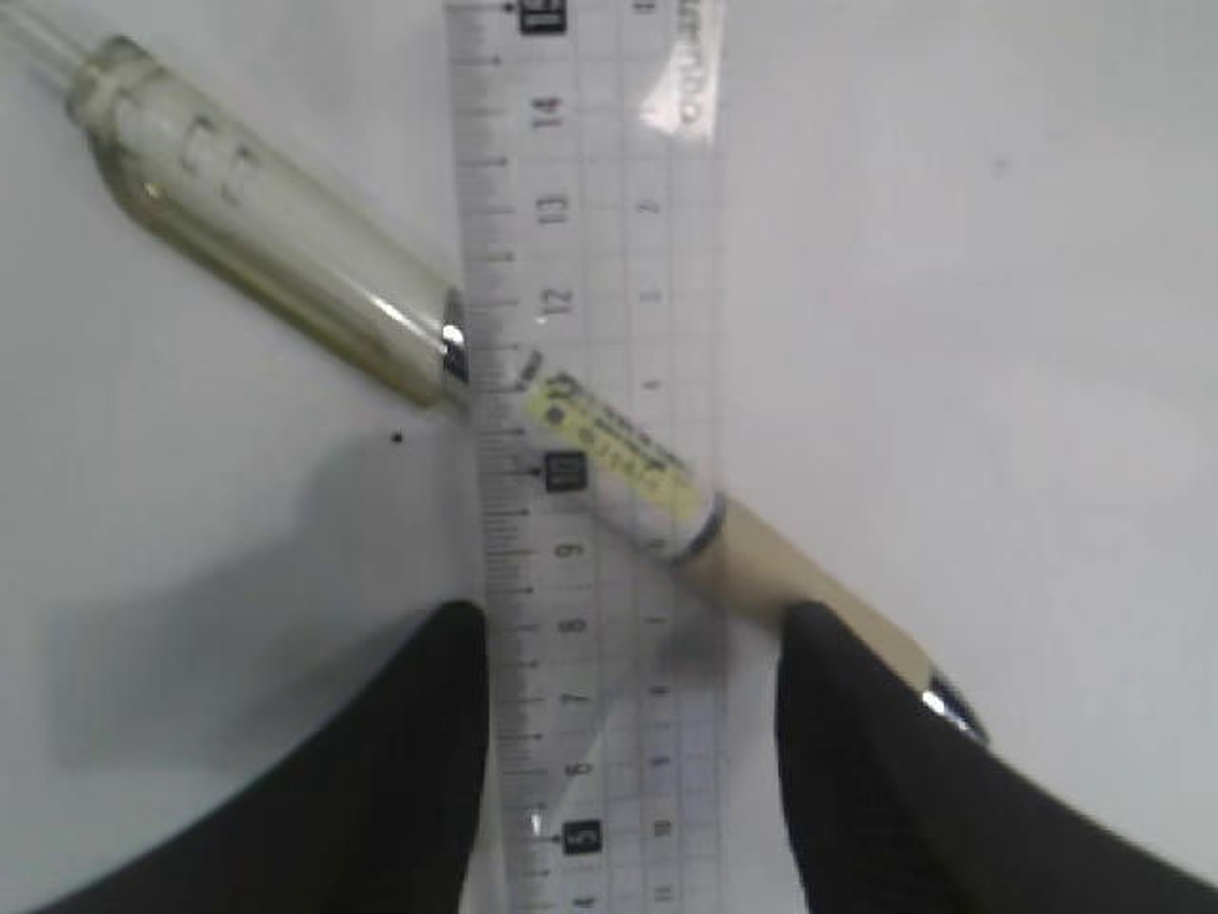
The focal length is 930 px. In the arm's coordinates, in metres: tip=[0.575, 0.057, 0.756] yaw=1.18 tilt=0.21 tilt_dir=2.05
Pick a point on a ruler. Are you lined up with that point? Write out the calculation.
Ruler: pixel (590, 162)
Spot straight below the gripper: (627, 673)
Gap right in the image ~ -0.005 m
Gap up in the image ~ 0.063 m
Image right, in the arm's axes = (cos(yaw), sin(yaw)) = (cos(1.18), sin(1.18)) = (0.381, 0.925)
Image up, in the arm's axes = (-sin(yaw), cos(yaw)) = (-0.925, 0.381)
Move = gap right * image right + gap up * image up = -0.005 * (0.381, 0.925) + 0.063 * (-0.925, 0.381) = (-0.060, 0.019) m
New position = tip + move = (0.575, 0.057) + (-0.060, 0.019) = (0.515, 0.076) m
Length of the move = sqrt((-0.060)**2 + 0.019**2) = 0.063 m
Lined up (within 0.02 m)? 0.063 >= 0.02, so no
